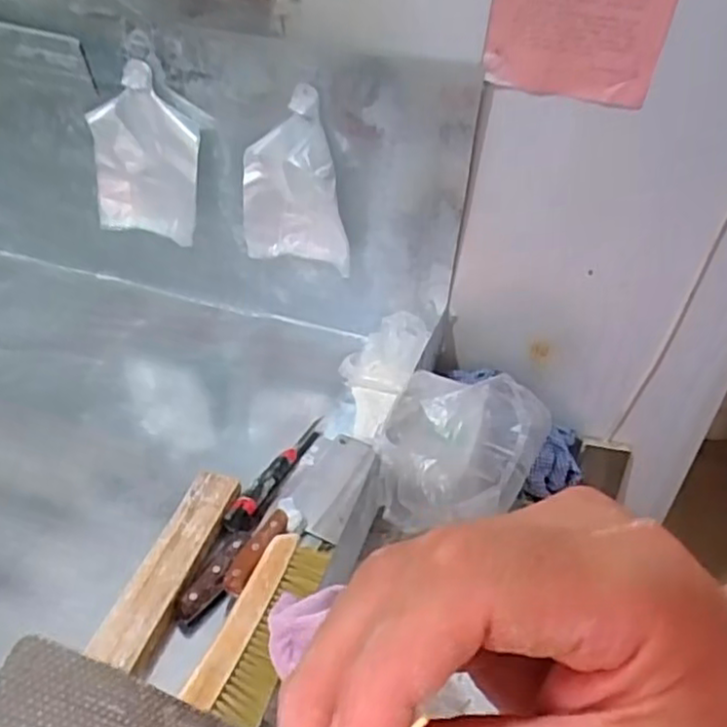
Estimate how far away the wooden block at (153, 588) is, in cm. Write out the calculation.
Edges: (217, 473), (113, 666)
Real size ≈ 24.1 cm
Size in pixels = √((217 − 113)² + (666 − 473)²) = 219 px
Focal length ≈ 700 px
Depth = focal length × real size / size in pixels = 700 × 24.1 / 219 = 77.0 cm
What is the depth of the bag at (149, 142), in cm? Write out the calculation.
Edges: (140, 59), (132, 229)
Real size ≈ 26.3 cm
Size in pixels = √((140 − 132)² + (229 − 59)²) = 170 px
Depth = focal length × real size / size in pixels = 700 × 26.3 / 170 = 108.3 cm
